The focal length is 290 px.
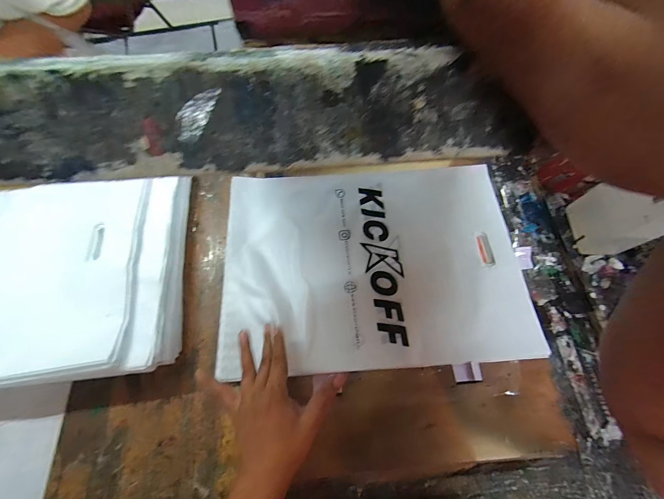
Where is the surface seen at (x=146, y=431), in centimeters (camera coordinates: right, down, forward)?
(-26.1, 25.6, 40.4)

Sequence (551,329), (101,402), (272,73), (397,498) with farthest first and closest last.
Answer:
1. (551,329)
2. (101,402)
3. (397,498)
4. (272,73)

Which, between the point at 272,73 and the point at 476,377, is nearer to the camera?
the point at 272,73

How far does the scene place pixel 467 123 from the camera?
94 millimetres

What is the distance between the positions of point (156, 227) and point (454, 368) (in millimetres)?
521

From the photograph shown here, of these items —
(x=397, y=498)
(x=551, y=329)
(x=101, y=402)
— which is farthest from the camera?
(x=551, y=329)

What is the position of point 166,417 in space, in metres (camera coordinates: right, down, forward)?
(-0.236, 0.240, 0.410)

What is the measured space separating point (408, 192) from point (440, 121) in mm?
482

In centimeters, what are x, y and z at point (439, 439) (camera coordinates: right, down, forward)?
(15.0, 26.4, 39.9)

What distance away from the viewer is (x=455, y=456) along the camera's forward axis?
15.42 inches

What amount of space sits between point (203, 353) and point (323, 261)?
24.0cm

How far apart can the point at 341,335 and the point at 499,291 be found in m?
0.278

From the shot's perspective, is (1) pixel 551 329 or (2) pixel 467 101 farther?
(1) pixel 551 329

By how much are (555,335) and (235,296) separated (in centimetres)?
51.7

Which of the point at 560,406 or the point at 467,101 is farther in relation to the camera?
the point at 560,406

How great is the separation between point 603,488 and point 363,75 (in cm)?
58.8

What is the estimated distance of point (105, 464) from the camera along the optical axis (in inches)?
15.38

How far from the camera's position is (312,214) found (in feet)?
1.774

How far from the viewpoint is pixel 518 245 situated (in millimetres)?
513

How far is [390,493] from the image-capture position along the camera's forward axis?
372 millimetres

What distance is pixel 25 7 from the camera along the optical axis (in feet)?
1.545

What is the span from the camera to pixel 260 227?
516 millimetres

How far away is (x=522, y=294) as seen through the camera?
47.3 centimetres
